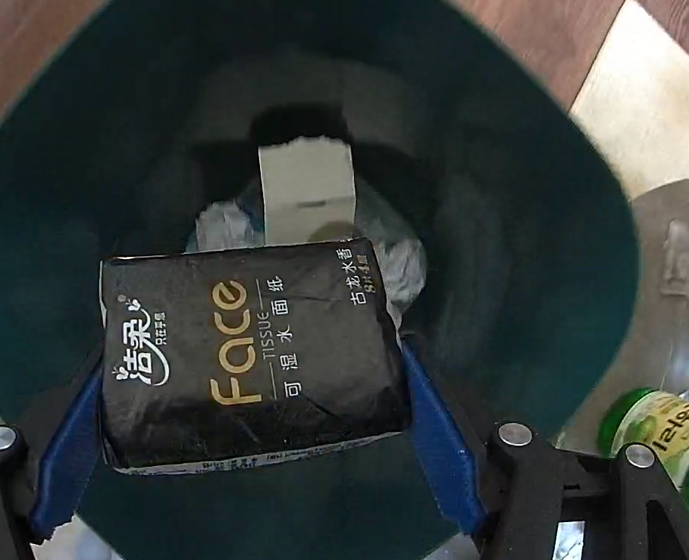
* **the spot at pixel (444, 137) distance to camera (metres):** 0.232
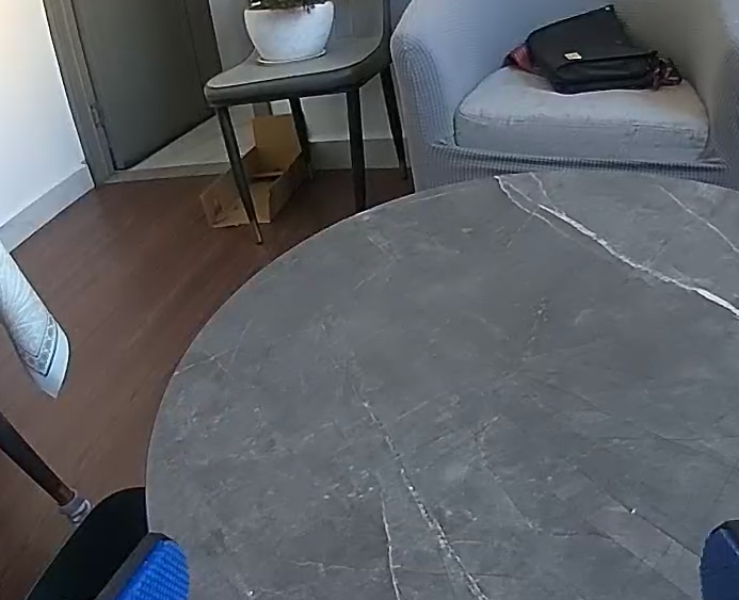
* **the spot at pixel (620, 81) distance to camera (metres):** 1.208
